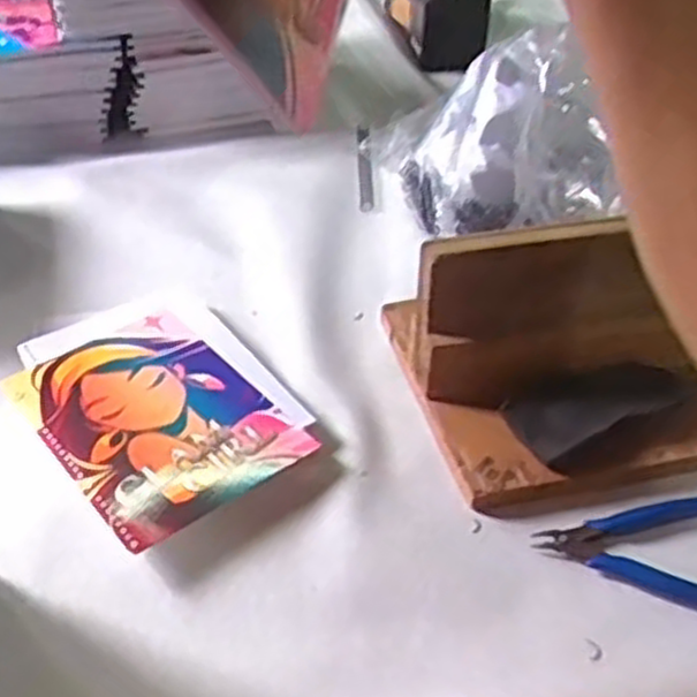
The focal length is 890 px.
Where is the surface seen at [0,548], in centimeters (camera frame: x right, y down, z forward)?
(-22.2, 12.9, 54.5)

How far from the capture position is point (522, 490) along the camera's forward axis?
22.71 inches

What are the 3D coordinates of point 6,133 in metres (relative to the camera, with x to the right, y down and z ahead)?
(-0.362, -0.228, 0.906)

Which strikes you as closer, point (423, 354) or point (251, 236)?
point (423, 354)

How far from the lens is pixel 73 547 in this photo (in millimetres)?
551

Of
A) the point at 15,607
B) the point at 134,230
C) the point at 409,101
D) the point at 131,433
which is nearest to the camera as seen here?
the point at 15,607

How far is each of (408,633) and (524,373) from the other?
0.654 ft

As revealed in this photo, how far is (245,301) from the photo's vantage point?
2.428ft

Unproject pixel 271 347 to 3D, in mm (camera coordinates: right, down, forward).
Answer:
(-60, -1, 683)

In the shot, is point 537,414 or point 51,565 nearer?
point 51,565

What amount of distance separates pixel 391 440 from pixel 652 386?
18.1 centimetres

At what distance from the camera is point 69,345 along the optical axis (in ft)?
2.185

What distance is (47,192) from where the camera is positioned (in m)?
0.826

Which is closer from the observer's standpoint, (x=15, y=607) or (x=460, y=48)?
(x=15, y=607)

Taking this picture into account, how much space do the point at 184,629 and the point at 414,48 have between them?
77.8 centimetres

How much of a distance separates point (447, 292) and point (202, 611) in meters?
0.255

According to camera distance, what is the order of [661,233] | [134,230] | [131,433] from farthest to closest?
[134,230]
[131,433]
[661,233]

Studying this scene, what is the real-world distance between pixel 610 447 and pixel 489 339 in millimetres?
103

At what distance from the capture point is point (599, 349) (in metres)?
0.625

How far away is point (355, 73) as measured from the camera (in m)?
0.997

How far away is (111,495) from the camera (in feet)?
1.794

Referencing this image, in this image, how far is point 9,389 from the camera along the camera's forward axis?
24.10 inches

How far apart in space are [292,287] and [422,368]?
0.576ft
